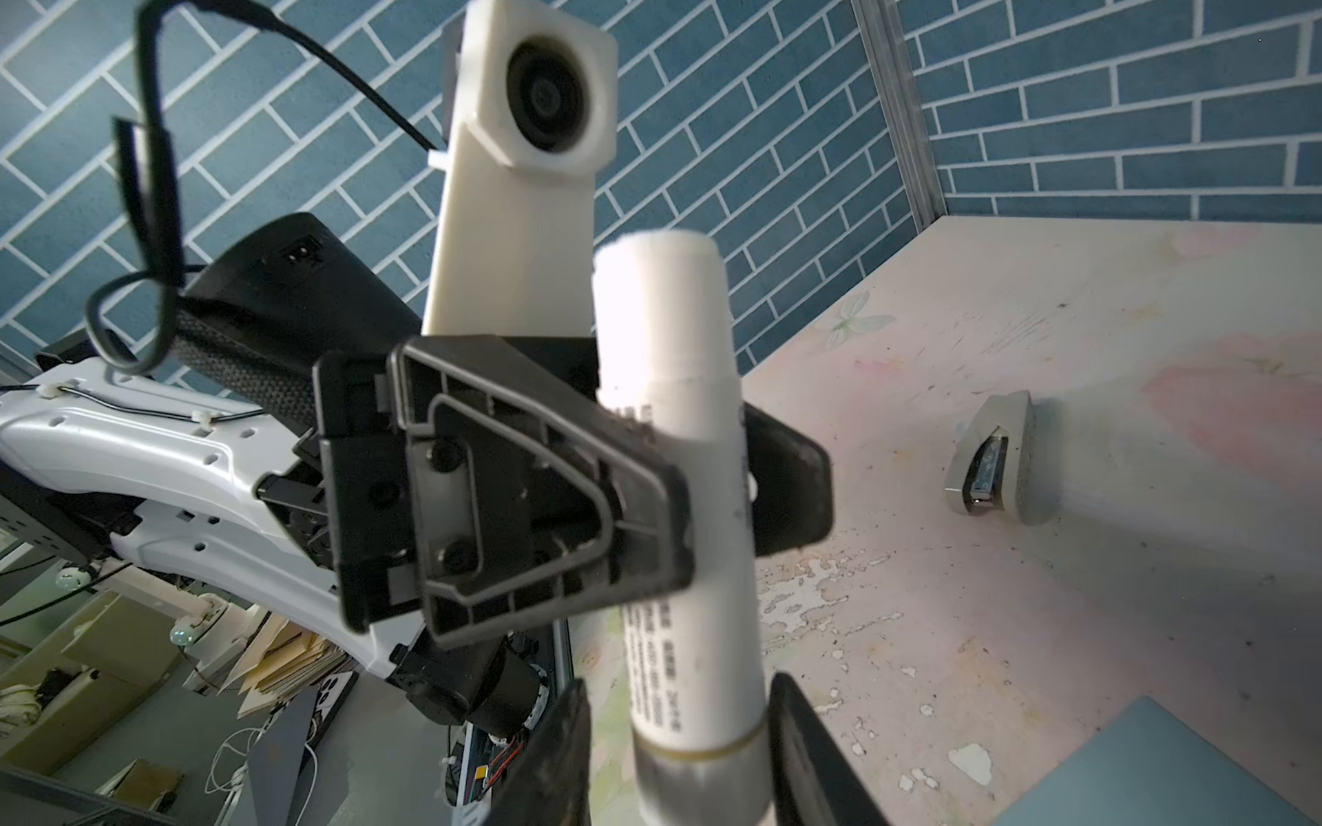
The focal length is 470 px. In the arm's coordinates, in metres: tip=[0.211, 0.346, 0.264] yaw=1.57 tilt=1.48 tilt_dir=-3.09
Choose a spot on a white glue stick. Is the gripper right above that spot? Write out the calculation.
White glue stick: at (654, 331)
Spot straight below the gripper: (667, 698)
Gap right in the image ≈ 0.033 m (measured in the arm's xy plane; from this camera angle, the point appears left of the landing spot)
Gap up in the image ≈ 0.012 m
Image right, in the arm's axes = (cos(yaw), sin(yaw)) = (cos(1.57), sin(1.57)) = (0.001, 1.000)
Image up, in the arm's axes = (-sin(yaw), cos(yaw)) = (-1.000, 0.001)
Move = gap right × image right + gap up × image up = 0.033 × (0.001, 1.000) + 0.012 × (-1.000, 0.001) = (-0.012, 0.033) m
Goal = tip + move = (0.211, 0.346) + (-0.012, 0.033) = (0.199, 0.379) m
Distance to move = √((-0.012)² + 0.033²) = 0.035 m
Lined up (within 0.02 m)? 0.035 ≥ 0.02, so no
